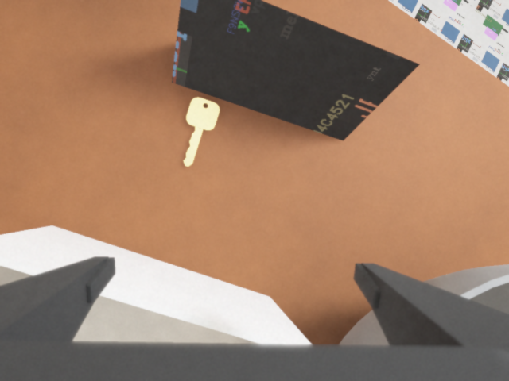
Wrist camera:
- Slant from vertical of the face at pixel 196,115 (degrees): 90
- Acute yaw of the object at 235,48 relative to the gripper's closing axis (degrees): 14
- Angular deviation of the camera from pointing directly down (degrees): 11
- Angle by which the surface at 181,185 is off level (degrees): 0
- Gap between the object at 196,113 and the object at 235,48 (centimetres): 0.5
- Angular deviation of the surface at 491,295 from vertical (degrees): 32
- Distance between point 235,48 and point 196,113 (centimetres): 6.0
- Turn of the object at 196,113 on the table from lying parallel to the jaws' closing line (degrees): 75
